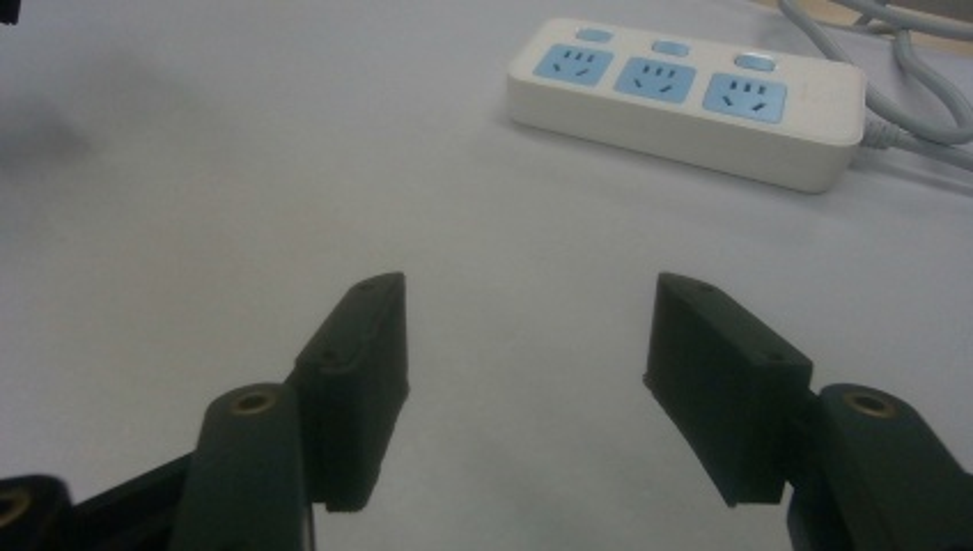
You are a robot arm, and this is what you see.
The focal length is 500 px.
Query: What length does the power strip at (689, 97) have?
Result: Estimated 16.2 centimeters.
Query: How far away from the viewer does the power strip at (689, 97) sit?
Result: About 23.5 centimeters from the camera.
